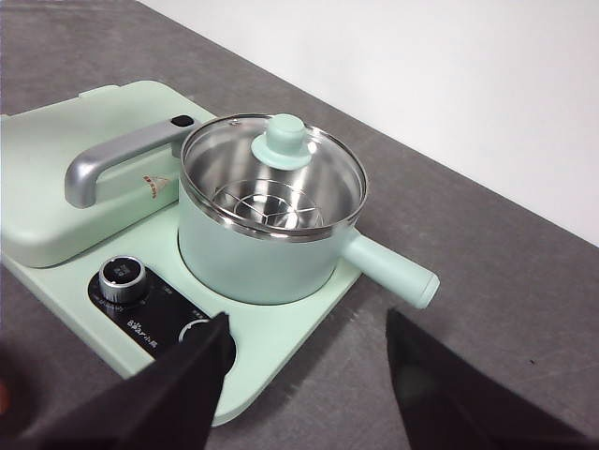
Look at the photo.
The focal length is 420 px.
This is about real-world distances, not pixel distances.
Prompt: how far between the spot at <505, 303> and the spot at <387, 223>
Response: The distance is about 17.2 cm.

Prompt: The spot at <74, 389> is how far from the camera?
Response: Approximately 33.1 cm.

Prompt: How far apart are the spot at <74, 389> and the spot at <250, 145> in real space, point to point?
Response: Roughly 24.9 cm in a straight line.

